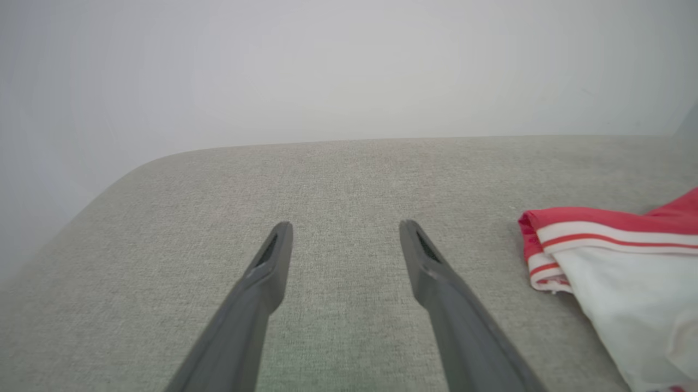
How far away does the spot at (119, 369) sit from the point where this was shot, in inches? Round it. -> That's 6 inches.
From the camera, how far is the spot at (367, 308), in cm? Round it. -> Around 16 centimeters.
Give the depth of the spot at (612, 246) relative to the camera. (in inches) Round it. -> It's 6 inches away.
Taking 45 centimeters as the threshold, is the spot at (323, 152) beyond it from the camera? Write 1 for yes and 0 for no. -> 0
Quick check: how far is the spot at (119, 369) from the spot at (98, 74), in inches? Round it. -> About 21 inches.
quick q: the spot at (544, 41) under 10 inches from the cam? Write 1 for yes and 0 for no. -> 0
